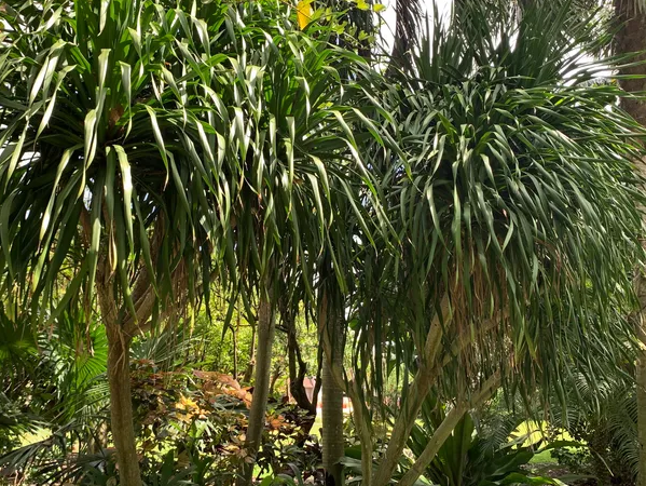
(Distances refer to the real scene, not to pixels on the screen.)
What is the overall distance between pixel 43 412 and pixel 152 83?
2.43m

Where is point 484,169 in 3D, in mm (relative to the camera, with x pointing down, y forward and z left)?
(-291, 2656, -638)

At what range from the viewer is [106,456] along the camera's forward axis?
3501 mm

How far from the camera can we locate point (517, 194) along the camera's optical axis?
2.57m

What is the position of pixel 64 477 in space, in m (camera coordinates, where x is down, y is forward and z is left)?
(1.27, 3.52, 1.40)

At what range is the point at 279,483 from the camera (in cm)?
370

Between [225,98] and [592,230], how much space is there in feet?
4.97

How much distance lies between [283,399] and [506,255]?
10.1ft

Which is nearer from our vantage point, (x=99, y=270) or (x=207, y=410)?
(x=99, y=270)

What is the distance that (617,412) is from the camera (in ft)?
17.0

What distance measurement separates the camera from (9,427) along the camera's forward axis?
3347 millimetres

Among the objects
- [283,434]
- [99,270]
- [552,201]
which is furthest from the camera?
[283,434]

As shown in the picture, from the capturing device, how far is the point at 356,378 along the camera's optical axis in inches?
115

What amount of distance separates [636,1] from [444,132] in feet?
7.20

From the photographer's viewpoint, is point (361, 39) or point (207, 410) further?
point (207, 410)

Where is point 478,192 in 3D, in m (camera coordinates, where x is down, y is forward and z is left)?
(-0.19, 2.49, -0.58)

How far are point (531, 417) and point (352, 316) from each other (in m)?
1.31

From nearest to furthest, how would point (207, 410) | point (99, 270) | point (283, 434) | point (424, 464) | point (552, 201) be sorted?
1. point (99, 270)
2. point (552, 201)
3. point (424, 464)
4. point (207, 410)
5. point (283, 434)

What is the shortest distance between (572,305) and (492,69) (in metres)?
1.13

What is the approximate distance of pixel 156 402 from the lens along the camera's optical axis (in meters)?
3.66

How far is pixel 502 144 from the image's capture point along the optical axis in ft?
8.62

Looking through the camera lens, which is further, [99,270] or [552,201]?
[552,201]

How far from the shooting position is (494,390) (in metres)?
3.24
